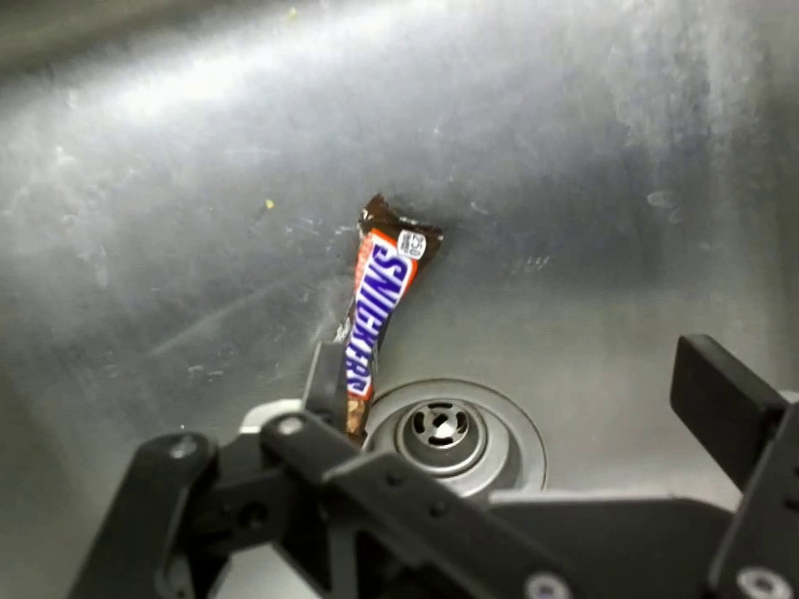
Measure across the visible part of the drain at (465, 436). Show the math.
Physical size ~ 10.1 cm
Opposite edges: (382, 396), (544, 475)
Size in the image = sqrt((544 - 382)**2 + (475 - 396)**2) = 180 px
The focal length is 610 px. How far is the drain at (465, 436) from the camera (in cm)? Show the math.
Depth = focal length * physical size / size in the image = 610 * 10.1 / 180 = 34.2 cm
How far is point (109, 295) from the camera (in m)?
0.30
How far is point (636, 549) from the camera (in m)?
0.08
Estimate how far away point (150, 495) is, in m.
0.10
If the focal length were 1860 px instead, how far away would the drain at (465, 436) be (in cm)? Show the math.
Depth = focal length * physical size / size in the image = 1860 * 10.1 / 180 = 104.4 cm
